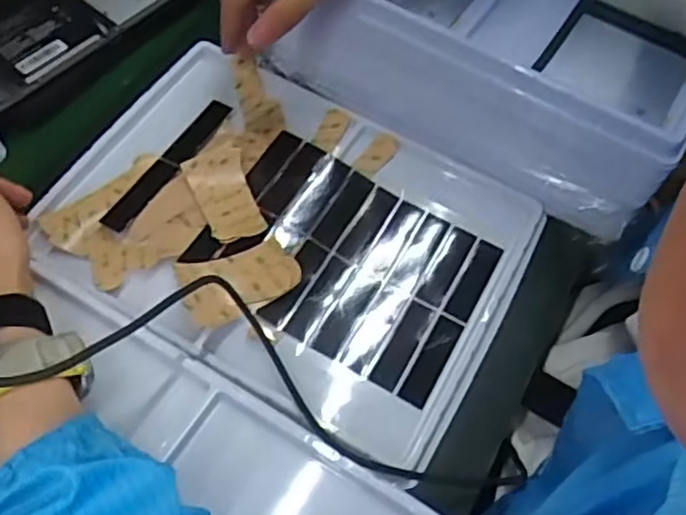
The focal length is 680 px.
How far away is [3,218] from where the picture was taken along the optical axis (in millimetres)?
398

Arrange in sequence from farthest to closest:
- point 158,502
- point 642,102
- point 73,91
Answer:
point 73,91 > point 642,102 > point 158,502

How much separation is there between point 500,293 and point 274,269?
162mm

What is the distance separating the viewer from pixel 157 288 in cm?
47.0

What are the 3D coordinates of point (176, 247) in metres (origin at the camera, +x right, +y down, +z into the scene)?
(-0.118, -0.007, 0.483)

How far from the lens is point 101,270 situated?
47.7 cm

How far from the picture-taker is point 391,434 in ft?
1.418

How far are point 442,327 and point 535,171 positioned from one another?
0.139 meters

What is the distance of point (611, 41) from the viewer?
0.478 m

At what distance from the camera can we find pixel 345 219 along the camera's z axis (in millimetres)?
507

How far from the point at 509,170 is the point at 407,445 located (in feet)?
0.741

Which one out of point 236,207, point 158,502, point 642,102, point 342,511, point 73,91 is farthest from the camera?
point 73,91

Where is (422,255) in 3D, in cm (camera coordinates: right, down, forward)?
(5.9, -0.2, 50.6)

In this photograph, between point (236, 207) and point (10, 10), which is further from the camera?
point (10, 10)

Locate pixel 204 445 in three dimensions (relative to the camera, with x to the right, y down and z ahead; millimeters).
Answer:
(-80, 109, 396)

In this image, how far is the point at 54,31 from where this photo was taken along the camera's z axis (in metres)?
0.581

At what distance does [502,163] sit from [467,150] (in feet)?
0.094

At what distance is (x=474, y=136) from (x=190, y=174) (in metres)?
0.215

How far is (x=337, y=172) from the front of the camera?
1.730 ft

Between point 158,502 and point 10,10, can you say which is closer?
point 158,502

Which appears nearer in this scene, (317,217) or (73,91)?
(317,217)

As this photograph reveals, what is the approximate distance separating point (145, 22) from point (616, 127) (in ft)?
1.290

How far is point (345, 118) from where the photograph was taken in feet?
1.804
